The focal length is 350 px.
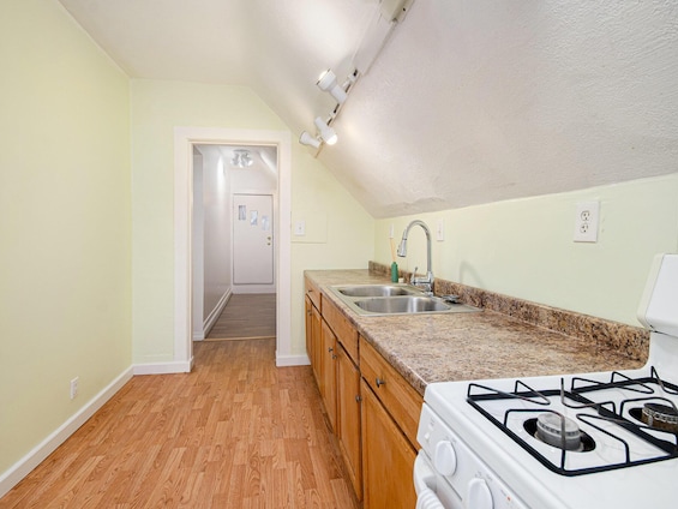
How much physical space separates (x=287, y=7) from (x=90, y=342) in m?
2.19

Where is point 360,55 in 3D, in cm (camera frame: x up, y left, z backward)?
(75, -8, -133)

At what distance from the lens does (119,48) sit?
2238mm

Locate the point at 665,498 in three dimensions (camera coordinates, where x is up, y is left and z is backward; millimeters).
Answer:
(-277, -370, -412)

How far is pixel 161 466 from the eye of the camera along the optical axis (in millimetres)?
1653

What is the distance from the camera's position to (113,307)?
2422mm

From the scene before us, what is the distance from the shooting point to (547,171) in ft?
3.63

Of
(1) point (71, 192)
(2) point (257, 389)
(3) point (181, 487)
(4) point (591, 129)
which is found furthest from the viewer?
(2) point (257, 389)

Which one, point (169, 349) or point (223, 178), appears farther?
point (223, 178)

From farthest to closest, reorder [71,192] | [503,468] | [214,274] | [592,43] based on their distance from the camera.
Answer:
[214,274] → [71,192] → [592,43] → [503,468]

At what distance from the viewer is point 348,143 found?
7.01ft

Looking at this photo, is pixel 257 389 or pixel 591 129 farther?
pixel 257 389

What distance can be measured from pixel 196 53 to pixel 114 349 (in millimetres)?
2135

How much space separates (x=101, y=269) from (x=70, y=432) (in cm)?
96

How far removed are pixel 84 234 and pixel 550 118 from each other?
237 cm

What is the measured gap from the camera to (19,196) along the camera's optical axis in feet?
5.00

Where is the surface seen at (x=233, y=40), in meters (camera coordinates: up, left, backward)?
(1.33, 0.66, -2.15)

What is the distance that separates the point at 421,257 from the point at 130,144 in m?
2.34

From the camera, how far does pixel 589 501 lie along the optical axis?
0.40 m

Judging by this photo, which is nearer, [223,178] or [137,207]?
[137,207]

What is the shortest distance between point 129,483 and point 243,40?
2.45 metres

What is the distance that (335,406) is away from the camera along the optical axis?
168 centimetres

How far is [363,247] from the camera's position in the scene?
3.08m
